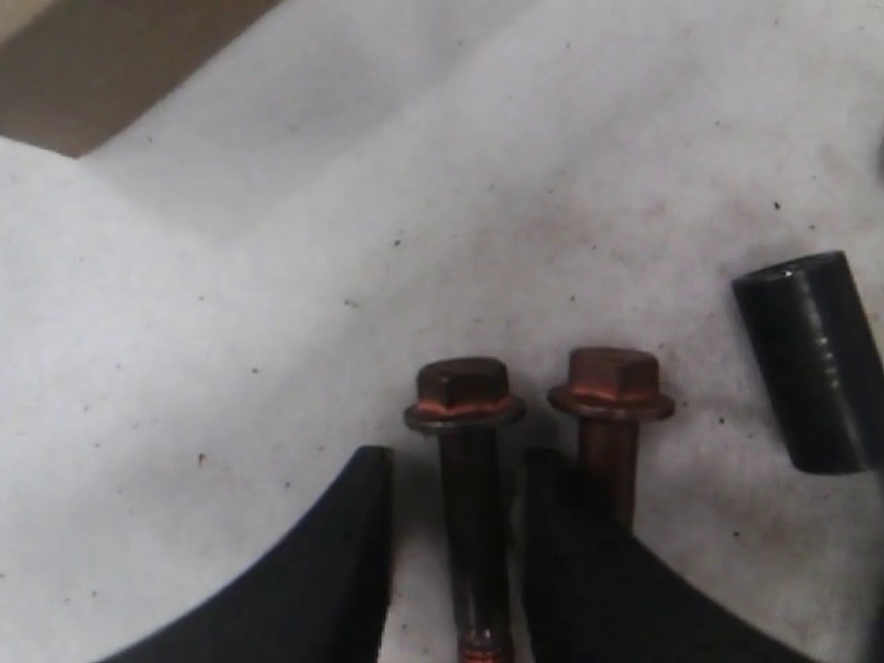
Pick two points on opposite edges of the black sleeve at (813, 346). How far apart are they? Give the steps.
Physical span: about 3.4 cm
Opposite edges: (785, 263), (856, 471)
Span in the image = sqrt((856 - 785)^2 + (471 - 263)^2) = 220 px
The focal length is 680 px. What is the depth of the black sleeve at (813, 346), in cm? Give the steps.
Distance from the camera = focal length * physical span / span in the image = 680 * 3.4 / 220 = 10.5 cm
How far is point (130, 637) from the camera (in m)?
0.122
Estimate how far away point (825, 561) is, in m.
0.122
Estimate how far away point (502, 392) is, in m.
0.110
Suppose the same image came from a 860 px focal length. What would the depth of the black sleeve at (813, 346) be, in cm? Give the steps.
Distance from the camera = focal length * physical span / span in the image = 860 * 3.4 / 220 = 13.3 cm
